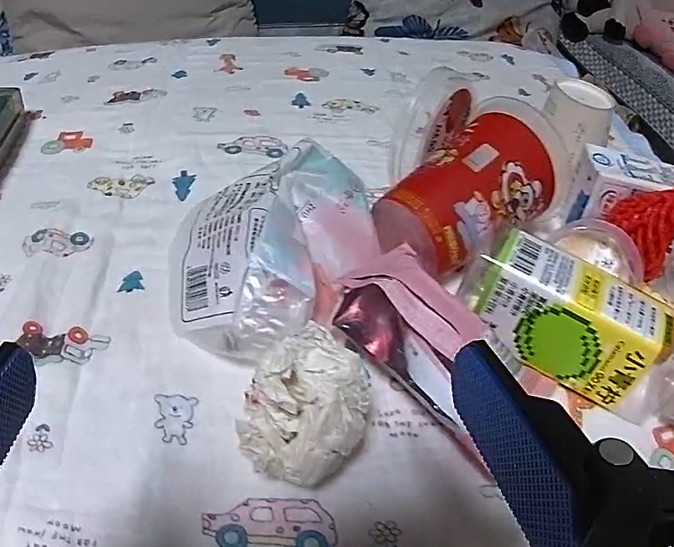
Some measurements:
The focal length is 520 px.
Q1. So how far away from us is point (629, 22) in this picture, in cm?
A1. ~110.8 centimetres.

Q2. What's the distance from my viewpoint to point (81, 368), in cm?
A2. ~23.5 centimetres.

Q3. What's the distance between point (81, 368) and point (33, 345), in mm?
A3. ~33 millimetres.

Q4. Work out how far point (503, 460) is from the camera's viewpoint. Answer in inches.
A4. ~3.6 inches.

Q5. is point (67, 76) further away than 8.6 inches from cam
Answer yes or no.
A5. Yes.

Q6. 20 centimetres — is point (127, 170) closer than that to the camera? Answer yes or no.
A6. No.

